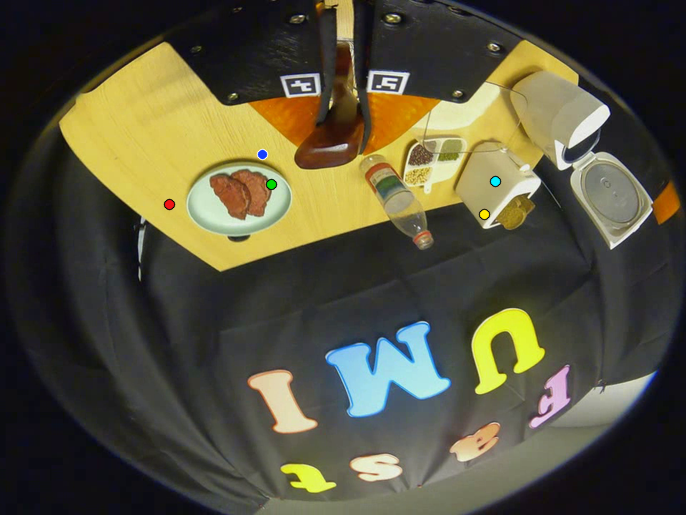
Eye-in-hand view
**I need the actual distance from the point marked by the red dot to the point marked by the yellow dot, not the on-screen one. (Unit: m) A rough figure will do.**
0.71 m.

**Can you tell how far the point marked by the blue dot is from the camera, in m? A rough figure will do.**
0.32 m.

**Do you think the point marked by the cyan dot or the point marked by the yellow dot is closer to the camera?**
The point marked by the cyan dot.

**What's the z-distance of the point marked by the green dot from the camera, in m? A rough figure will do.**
0.39 m.

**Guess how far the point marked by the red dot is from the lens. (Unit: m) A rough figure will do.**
0.33 m.

